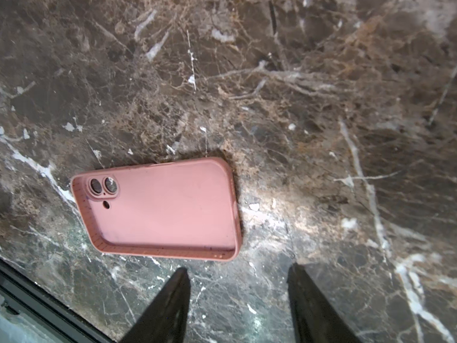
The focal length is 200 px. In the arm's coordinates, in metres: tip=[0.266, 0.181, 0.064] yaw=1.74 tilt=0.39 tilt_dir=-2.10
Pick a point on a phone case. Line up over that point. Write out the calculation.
Phone case: pixel (167, 213)
Going straight down, the gripper lands at: (260, 221)
Gap right in the picture ≈ -0.078 m
Gap up in the picture ≈ -0.005 m, ignoring height (the point only appears above the landing spot because of the viewpoint)
Picture right, in the arm's axes = (cos(yaw), sin(yaw)) = (cos(1.74), sin(1.74)) = (-0.168, 0.986)
Picture up, in the arm's axes = (-sin(yaw), cos(yaw)) = (-0.986, -0.168)
Move = gap right × picture right + gap up × picture up = -0.078 × (-0.168, 0.986) + (-0.005) × (-0.986, -0.168) = (0.018, -0.076) m
Target = tip + move = (0.266, 0.181) + (0.018, -0.076) = (0.284, 0.105) m
Length of the move = √(0.018² + (-0.076)²) = 0.078 m
Lined up already (within 0.02 m)? 0.078 ≥ 0.02, so no
